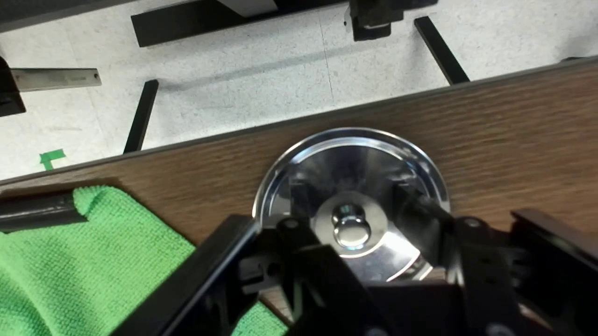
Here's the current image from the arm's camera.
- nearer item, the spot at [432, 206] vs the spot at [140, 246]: The spot at [432, 206]
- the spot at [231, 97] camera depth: 886 millimetres
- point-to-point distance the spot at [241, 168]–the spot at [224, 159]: 10 millimetres
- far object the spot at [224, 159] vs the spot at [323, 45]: The spot at [323, 45]
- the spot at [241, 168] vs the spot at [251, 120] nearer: The spot at [241, 168]
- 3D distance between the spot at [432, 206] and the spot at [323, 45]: 754 millimetres
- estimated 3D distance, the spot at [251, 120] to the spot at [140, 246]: 741 millimetres
